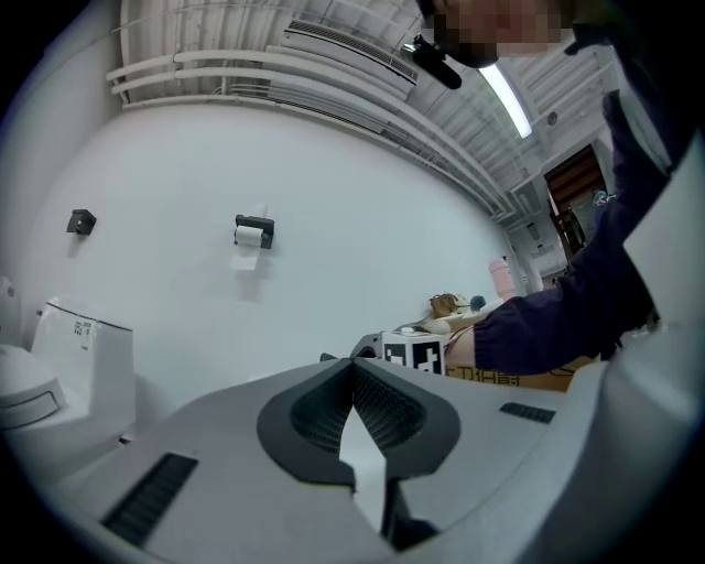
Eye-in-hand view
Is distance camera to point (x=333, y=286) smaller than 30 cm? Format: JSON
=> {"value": false}
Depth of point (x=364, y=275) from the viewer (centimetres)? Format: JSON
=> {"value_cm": 89}
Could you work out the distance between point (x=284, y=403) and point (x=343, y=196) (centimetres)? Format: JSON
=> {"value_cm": 113}
